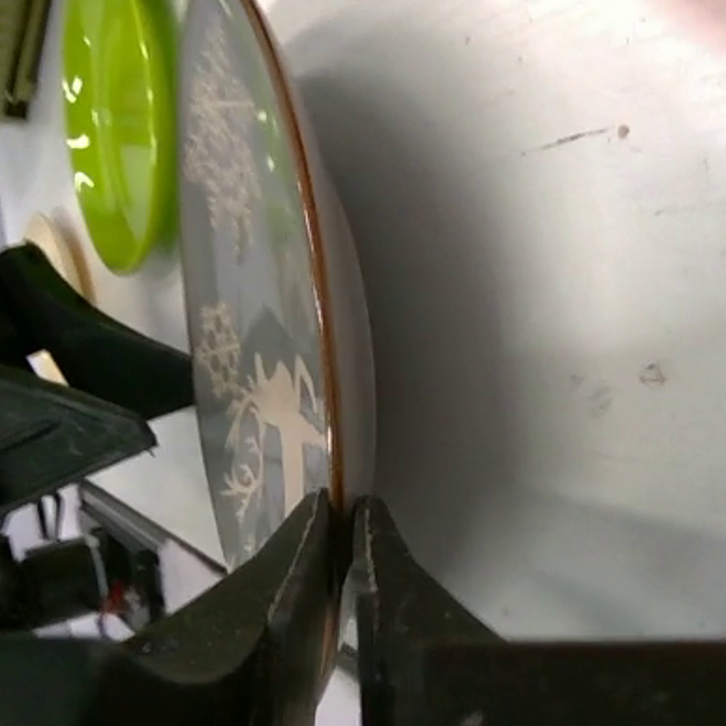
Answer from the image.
Aligning the TCP with the lime green plate at column 119, row 36 requires a shift to the left.
The scene depth at the lime green plate at column 119, row 36 is 0.35 metres.
